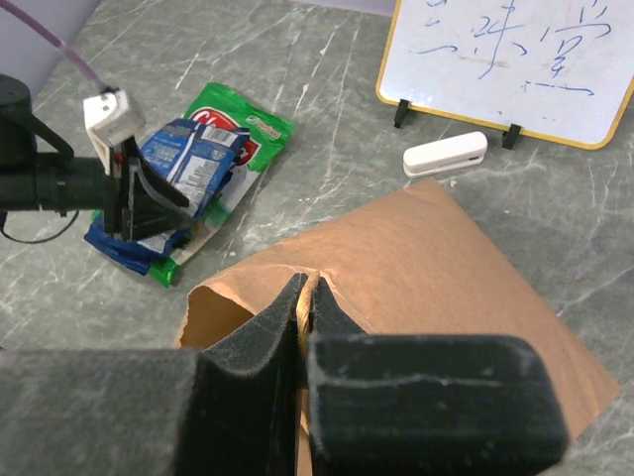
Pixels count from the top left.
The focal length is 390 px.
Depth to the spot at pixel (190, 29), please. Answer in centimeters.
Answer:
approximately 70.0 centimeters
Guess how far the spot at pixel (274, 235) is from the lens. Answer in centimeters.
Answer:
approximately 54.2 centimeters
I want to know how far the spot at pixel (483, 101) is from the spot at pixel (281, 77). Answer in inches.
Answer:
approximately 12.3 inches
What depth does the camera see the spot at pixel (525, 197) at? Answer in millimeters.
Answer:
approximately 495 millimeters
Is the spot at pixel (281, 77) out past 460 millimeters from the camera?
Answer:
yes
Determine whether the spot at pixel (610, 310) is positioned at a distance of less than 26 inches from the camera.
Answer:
yes
